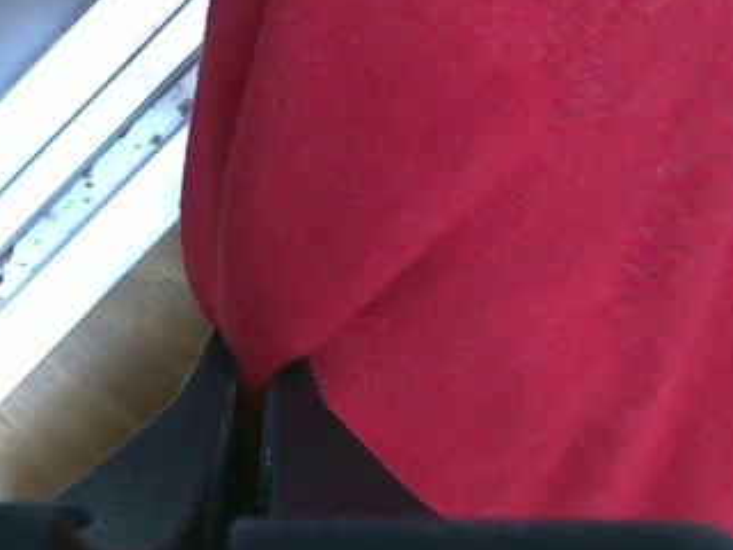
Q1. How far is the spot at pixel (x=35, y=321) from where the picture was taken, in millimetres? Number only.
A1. 197

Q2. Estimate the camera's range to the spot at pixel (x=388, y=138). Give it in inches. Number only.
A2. 6.1

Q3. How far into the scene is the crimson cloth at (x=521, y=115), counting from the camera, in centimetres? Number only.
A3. 16.8

